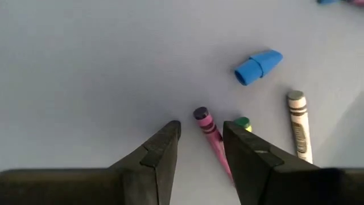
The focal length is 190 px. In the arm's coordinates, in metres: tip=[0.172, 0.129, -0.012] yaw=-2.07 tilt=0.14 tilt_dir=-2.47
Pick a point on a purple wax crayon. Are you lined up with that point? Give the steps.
Purple wax crayon: at (213, 140)
Where the gripper would land: (199, 133)
Error right in the image ≈ 0.007 m
Error up in the image ≈ -0.002 m
Image right, in the arm's axes = (cos(yaw), sin(yaw)) = (cos(-2.07), sin(-2.07)) = (-0.479, -0.878)
Image up, in the arm's axes = (-sin(yaw), cos(yaw)) = (0.878, -0.479)
Move = error right × image right + error up × image up = 0.007 × (-0.479, -0.878) + (-0.002) × (0.878, -0.479) = (-0.005, -0.005) m
Goal = tip + move = (0.172, 0.129) + (-0.005, -0.005) = (0.167, 0.124) m
Distance to move = √((-0.005)² + (-0.005)²) = 0.007 m
Lined up (within 0.02 m)? 0.007 < 0.02, so yes
